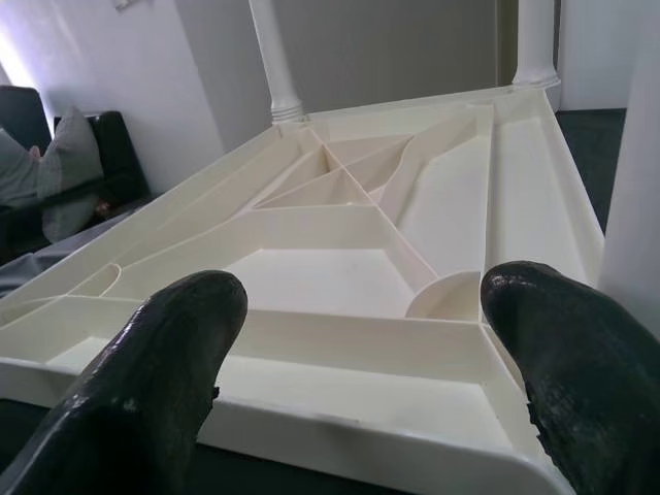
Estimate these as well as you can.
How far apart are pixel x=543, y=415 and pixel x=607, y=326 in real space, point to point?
2.3 cm

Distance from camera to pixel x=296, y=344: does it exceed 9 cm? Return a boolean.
true

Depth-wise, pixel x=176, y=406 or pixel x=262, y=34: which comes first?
pixel x=176, y=406

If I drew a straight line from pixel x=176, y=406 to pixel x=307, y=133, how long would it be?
44.2 cm

